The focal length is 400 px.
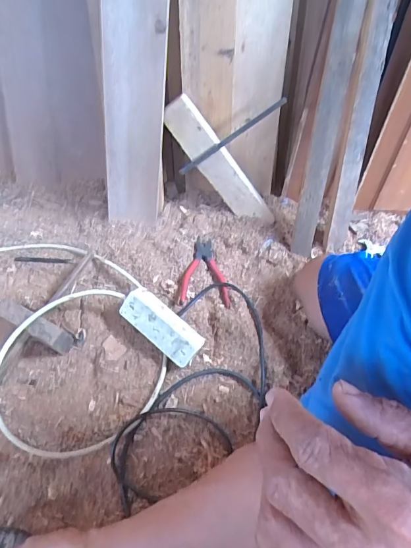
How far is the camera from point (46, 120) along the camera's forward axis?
83.9 centimetres

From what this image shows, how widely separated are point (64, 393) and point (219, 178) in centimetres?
51.3

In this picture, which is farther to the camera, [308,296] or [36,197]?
[36,197]

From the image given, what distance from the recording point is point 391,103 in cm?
77.3

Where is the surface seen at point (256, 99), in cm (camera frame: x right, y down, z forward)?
(11.4, -39.2, 89.7)

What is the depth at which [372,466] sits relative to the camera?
6.93 inches

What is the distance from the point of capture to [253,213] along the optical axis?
0.883 m

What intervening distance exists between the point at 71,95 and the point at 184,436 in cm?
67.1

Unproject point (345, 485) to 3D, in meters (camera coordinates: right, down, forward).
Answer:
(0.062, 0.093, 0.177)

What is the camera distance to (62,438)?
2.160 ft

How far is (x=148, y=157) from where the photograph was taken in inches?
32.04

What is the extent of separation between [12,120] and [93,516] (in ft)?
2.551

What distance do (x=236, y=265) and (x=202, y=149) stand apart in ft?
0.823

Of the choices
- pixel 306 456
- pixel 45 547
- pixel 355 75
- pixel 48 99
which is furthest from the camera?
pixel 48 99

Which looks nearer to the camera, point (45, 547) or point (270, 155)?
point (45, 547)

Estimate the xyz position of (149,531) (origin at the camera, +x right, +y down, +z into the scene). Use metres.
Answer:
(-0.054, 0.247, 0.385)

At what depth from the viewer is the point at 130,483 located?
0.638 m

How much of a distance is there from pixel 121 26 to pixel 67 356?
54.9 cm

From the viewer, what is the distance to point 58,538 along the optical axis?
1.366 ft

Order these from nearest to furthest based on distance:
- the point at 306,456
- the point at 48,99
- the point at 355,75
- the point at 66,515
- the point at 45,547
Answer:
the point at 306,456
the point at 45,547
the point at 66,515
the point at 355,75
the point at 48,99

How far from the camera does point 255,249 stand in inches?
34.50

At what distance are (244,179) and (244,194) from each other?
34 mm

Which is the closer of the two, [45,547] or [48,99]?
[45,547]
